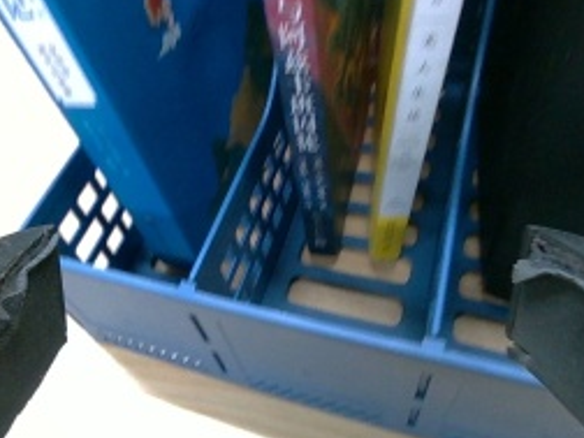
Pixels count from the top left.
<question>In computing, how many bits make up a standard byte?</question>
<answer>Eight bits</answer>
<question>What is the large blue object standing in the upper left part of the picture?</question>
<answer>It is a thick blue book standing upright in a compartment.</answer>
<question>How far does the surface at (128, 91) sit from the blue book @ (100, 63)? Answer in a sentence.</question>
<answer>That's roughly 0.7 inches.</answer>
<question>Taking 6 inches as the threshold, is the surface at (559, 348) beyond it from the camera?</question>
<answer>No</answer>
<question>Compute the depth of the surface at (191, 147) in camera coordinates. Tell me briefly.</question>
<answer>9.3 inches, roughly.</answer>
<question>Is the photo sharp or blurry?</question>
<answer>Somewhat blurry</answer>
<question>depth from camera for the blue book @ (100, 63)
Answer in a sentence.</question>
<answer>Its depth is about 6.8 inches.</answer>
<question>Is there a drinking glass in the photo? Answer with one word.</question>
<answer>No</answer>
